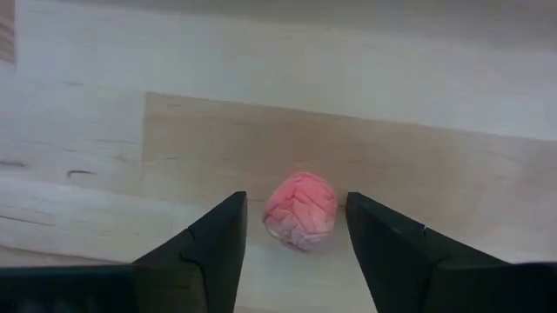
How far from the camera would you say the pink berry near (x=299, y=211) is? 0.091 m
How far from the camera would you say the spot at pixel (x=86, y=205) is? 0.125 m
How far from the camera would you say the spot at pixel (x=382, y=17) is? 0.102 m
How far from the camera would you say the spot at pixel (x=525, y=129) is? 0.103 m
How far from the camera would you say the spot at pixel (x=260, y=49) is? 0.108 m
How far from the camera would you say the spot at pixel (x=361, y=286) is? 0.119 m
